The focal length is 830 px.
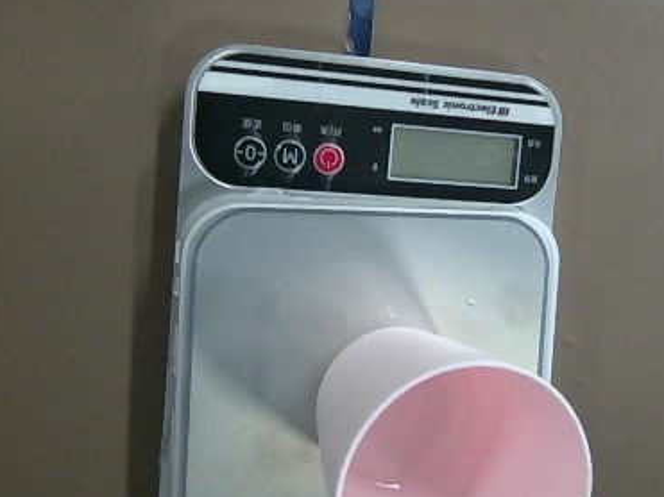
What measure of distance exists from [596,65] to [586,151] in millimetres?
38

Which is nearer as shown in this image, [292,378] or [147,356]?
[292,378]

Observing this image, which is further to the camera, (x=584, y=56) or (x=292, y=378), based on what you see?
(x=584, y=56)

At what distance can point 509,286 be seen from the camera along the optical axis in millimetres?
322

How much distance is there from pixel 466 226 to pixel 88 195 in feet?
0.47

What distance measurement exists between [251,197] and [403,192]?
2.33 inches

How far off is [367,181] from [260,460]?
0.11 m

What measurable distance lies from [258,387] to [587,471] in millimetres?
123

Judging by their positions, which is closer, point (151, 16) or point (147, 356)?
point (151, 16)

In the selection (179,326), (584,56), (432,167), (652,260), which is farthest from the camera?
(652,260)

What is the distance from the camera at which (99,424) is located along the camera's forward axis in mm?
337

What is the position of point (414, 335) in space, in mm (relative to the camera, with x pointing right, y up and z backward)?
(29, -31, -295)

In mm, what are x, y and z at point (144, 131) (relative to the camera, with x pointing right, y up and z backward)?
(-71, 45, -322)

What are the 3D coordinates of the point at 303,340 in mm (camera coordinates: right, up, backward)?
(-10, -33, -311)

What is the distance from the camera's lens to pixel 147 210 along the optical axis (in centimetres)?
32.7

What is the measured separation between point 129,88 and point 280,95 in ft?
0.19

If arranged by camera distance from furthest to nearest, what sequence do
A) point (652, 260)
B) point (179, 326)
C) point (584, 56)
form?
point (652, 260)
point (584, 56)
point (179, 326)

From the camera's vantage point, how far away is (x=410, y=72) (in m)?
0.32

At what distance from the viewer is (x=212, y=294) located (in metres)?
0.30

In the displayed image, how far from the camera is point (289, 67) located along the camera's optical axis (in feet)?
1.00

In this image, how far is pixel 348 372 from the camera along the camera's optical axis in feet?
0.92

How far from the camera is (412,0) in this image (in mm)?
332

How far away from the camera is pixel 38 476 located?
0.34m
